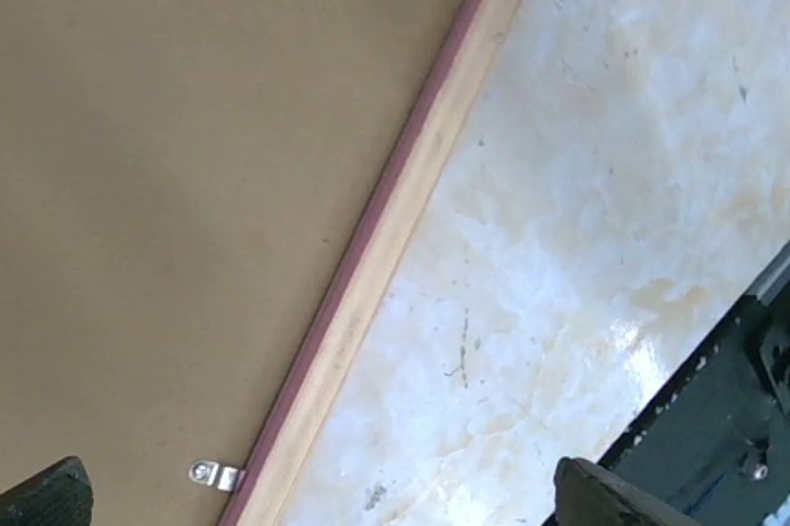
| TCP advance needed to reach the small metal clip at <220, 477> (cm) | 6.9 |
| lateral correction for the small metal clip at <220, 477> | left |
